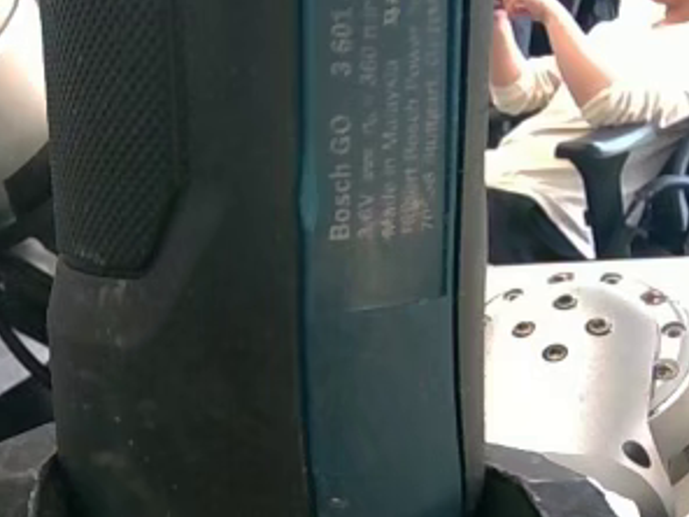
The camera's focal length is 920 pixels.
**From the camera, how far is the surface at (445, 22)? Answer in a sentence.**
In camera coordinates, the surface at (445, 22) has a depth of 6.6cm.

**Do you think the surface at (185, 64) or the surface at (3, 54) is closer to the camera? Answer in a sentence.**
Of the surface at (185, 64) and the surface at (3, 54), the one in front from the camera's view is the surface at (185, 64).

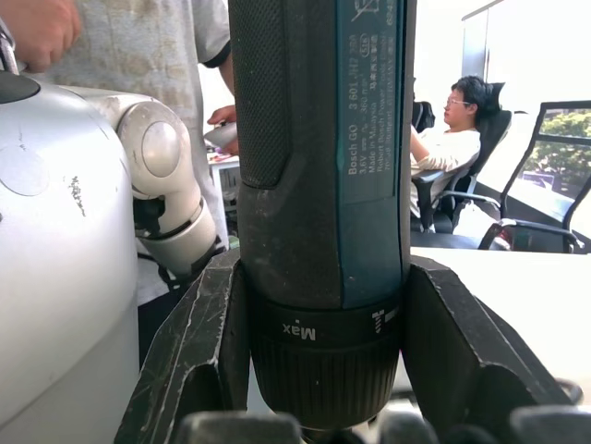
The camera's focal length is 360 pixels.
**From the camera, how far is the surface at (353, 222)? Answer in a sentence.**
In camera coordinates, the surface at (353, 222) has a depth of 6.8cm.

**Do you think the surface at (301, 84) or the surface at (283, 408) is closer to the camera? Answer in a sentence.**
Of the surface at (301, 84) and the surface at (283, 408), the one in front from the camera's view is the surface at (301, 84).

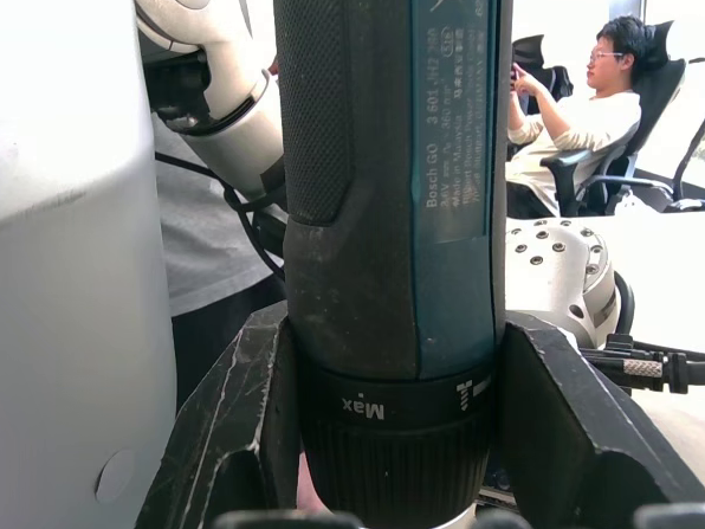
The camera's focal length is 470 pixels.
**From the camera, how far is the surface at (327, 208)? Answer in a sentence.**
In camera coordinates, the surface at (327, 208) has a depth of 6.7cm.

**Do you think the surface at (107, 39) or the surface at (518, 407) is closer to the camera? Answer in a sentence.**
Of the surface at (107, 39) and the surface at (518, 407), the one in front from the camera's view is the surface at (518, 407).

